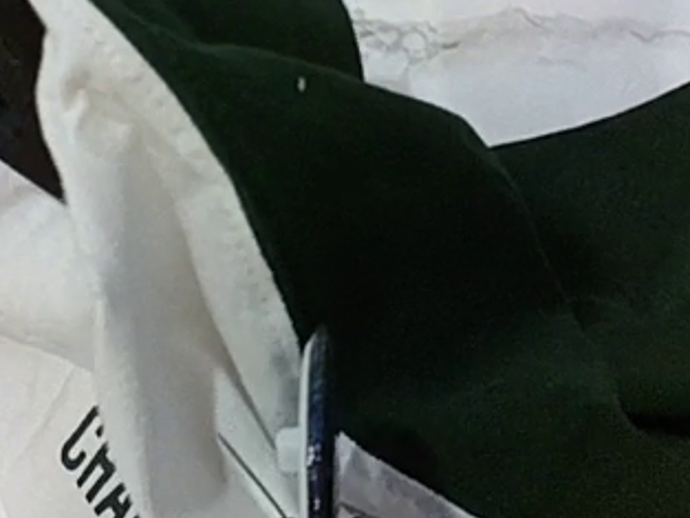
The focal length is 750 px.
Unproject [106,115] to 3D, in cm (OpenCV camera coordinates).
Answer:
(-3.3, -2.0, 10.1)

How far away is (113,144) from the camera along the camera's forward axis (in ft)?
0.329

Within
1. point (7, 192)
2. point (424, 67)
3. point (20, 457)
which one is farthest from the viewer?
point (7, 192)

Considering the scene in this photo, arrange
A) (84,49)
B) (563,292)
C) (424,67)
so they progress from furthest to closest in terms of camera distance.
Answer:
(424,67), (563,292), (84,49)

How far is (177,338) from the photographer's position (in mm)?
106

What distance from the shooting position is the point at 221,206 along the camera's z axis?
0.332 ft

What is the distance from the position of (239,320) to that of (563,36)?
0.177m

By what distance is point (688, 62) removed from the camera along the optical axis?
206 millimetres

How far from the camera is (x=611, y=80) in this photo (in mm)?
219

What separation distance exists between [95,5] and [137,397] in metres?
0.056

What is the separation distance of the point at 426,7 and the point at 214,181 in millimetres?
201

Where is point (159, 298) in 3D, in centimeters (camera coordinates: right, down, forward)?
(-2.6, 0.6, 10.4)

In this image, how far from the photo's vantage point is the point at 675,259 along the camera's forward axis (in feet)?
0.589

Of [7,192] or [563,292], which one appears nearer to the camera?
[563,292]

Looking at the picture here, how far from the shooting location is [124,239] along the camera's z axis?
0.101 meters

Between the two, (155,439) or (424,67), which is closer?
(155,439)

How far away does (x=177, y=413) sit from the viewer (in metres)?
0.107

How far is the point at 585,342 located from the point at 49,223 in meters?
0.123

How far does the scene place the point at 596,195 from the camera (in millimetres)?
201

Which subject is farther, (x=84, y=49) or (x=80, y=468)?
(x=80, y=468)

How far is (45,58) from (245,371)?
55 mm

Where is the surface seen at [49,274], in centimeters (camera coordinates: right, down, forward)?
(-5.1, 0.3, 12.4)

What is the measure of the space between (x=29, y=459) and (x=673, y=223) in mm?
257
